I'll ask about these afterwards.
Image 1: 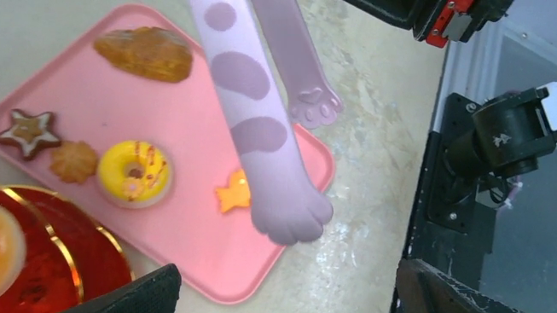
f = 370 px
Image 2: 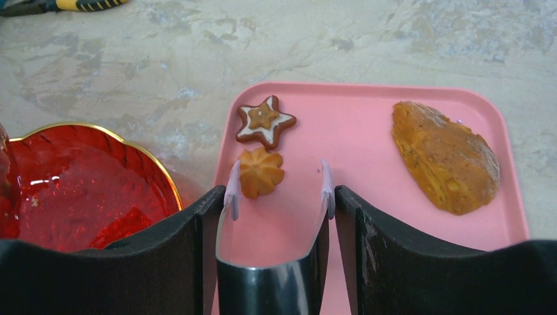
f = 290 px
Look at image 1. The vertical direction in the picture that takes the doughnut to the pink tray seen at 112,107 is up.
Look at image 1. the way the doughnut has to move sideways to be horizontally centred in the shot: right.
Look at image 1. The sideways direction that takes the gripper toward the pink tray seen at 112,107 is left.
